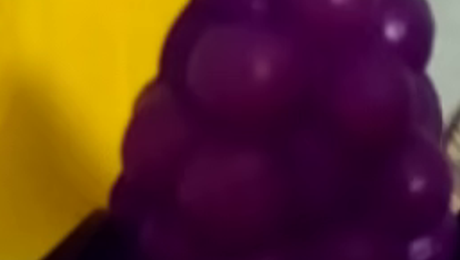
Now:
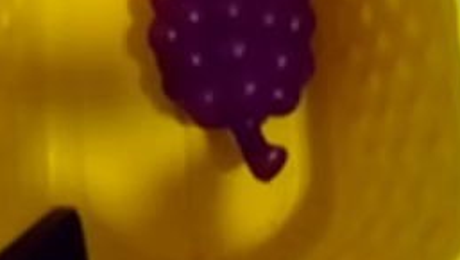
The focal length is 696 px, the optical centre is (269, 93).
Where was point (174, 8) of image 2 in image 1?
moved
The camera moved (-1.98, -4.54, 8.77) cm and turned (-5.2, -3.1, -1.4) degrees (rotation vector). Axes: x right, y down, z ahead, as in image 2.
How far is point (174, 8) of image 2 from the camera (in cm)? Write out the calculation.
Same point in image 1: it moved, so can't triangulate
Depth: about 27.3 cm
